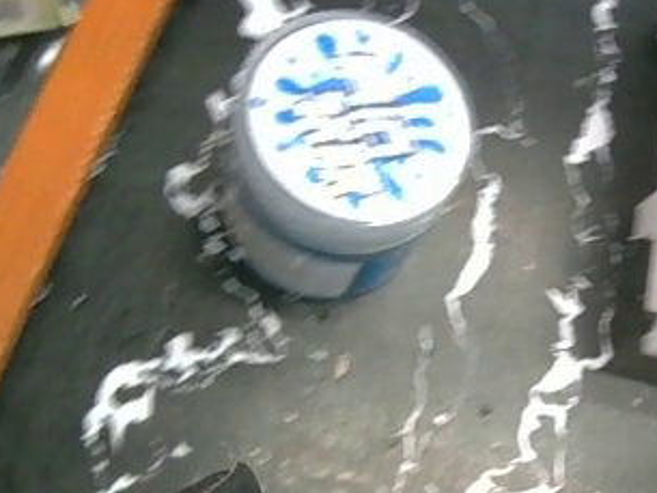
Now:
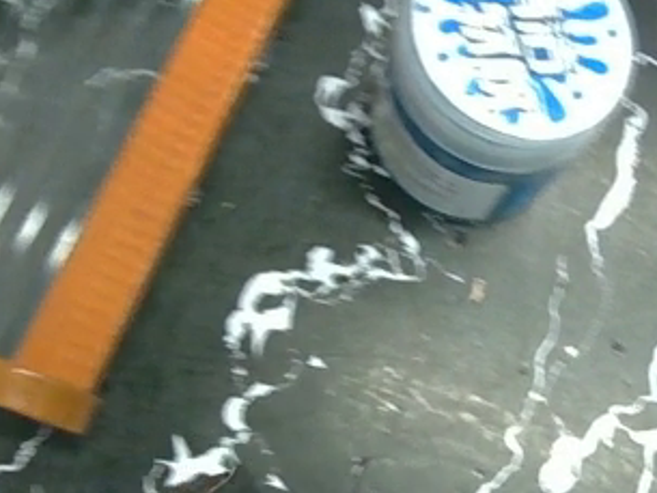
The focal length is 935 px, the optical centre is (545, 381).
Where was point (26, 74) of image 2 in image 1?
out of view
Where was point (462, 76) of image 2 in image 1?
[301, 165]
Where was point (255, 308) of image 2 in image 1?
[112, 402]
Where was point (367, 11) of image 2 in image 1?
[213, 102]
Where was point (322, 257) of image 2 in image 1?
[179, 345]
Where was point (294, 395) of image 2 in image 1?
[158, 486]
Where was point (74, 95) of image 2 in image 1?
out of view
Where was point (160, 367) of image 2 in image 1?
[15, 469]
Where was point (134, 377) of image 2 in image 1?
out of view
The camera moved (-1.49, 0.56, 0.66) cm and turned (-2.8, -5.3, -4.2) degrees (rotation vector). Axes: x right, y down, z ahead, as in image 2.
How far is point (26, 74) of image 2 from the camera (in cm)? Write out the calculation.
Match in image 1: out of view, so can't triangulate
Estimated depth: about 27.3 cm
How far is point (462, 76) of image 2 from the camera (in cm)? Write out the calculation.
Match in image 1: (301, 165)
Lens distortion: small
Without the rotation = (301, 165) rotated by (2.8, 5.3, 4.2) degrees = (407, 107)
Disparity in x = 407 - 462 = -55 px
Pixels from centre = 407 - 545 = -138 px
Depth = (focal length * move right - pixels from centre * move ahead) / disparity = (935 * (-1.49) - (-138) * 0.66) / (-55) = (-1393.15 - (-91.08)) / (-55) = -1302.07 / (-55) = 23.7 cm
